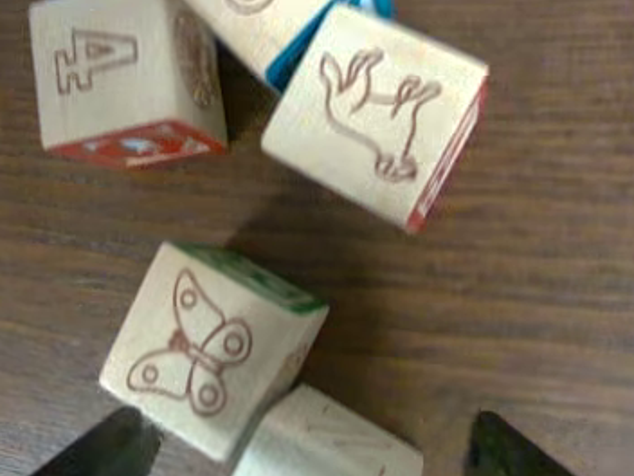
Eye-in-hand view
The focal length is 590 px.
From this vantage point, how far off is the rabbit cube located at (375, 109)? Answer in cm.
10.2

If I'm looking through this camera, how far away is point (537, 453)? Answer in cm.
7.8

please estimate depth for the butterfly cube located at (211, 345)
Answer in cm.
10.7

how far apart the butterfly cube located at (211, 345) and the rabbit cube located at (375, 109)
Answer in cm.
5.2

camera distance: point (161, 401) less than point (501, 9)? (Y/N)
Y.

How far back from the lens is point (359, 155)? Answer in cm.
10.2

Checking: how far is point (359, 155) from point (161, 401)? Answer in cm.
5.8

